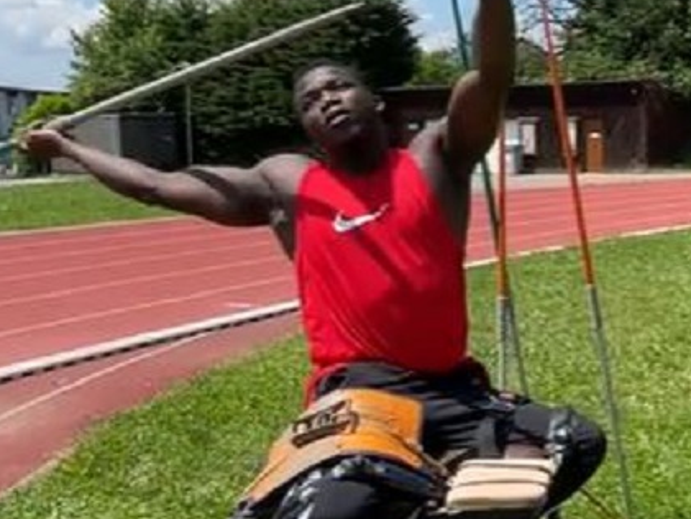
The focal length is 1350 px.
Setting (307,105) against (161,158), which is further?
(161,158)

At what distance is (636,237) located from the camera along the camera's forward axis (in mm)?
16863

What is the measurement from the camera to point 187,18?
4724 centimetres

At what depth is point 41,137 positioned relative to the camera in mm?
3860

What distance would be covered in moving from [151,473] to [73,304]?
7330 millimetres

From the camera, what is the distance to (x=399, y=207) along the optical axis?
3162 millimetres

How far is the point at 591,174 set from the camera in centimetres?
3878

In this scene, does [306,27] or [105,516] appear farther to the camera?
[105,516]

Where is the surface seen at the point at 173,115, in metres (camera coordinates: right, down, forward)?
(-5.15, -4.30, 40.08)

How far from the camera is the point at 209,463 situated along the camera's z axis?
6004mm

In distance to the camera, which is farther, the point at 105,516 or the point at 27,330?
the point at 27,330

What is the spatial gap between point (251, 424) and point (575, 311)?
13.0 feet

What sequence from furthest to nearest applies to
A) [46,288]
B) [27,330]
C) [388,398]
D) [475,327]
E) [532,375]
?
[46,288] → [27,330] → [475,327] → [532,375] → [388,398]

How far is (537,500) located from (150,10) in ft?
172

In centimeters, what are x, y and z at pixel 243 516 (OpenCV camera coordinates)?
(-22, 55, 287)

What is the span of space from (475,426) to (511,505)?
1.40 ft

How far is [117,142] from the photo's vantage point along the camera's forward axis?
35.8 meters

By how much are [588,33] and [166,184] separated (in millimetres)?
43574

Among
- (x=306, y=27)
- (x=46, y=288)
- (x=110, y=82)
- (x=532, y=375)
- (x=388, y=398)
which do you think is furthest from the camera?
(x=110, y=82)

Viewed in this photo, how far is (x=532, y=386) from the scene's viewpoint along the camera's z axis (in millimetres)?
7205

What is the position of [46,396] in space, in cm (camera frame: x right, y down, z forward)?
(-184, 85, 822)

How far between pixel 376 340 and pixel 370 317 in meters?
0.06

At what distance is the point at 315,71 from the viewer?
3.36 metres
